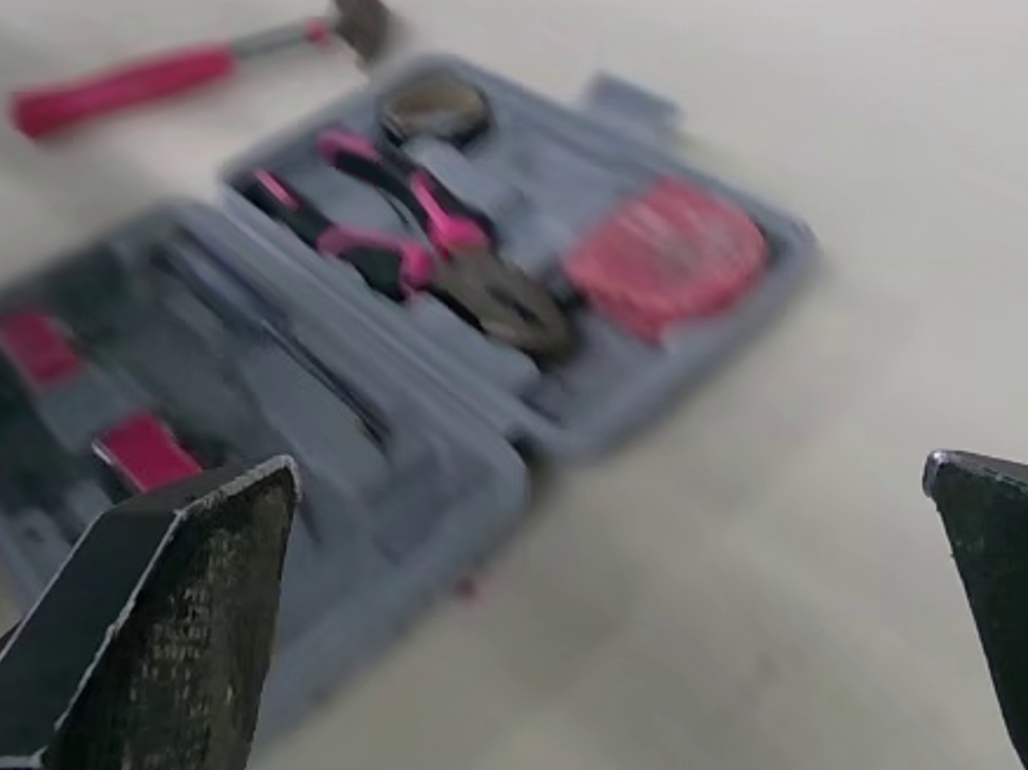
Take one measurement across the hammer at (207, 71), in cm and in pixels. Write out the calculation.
True size ≈ 17.3 cm
Opposite edges: (33, 137), (384, 5)
Apparent size = sqrt((384 - 33)^2 + (137 - 5)^2) = 375 px
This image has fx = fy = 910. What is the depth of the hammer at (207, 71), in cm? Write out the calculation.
Distance from the camera = focal length * true size / apparent size = 910 * 17.3 / 375 = 42.0 cm
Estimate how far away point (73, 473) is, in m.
0.266
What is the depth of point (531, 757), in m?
0.209
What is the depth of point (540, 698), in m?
0.217
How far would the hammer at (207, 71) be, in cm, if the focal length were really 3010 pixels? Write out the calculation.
Distance from the camera = focal length * true size / apparent size = 3010 * 17.3 / 375 = 138.9 cm
